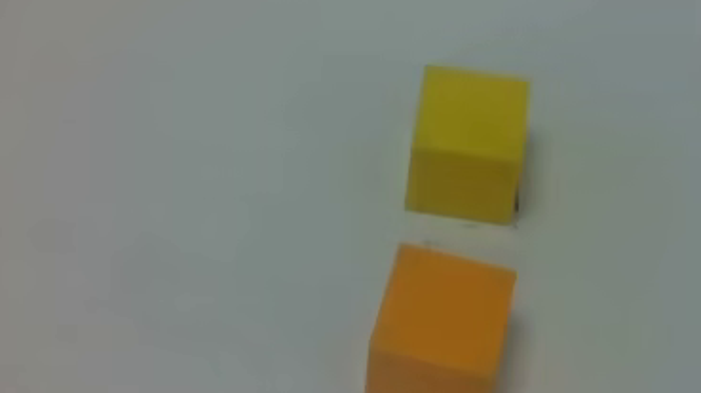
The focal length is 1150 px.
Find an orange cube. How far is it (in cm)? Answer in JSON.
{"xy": [443, 333], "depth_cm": 36.6}
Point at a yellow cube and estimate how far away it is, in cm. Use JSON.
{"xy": [466, 145], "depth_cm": 41.0}
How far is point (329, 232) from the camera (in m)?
0.427
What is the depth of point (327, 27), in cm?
49.3
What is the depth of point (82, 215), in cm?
42.0
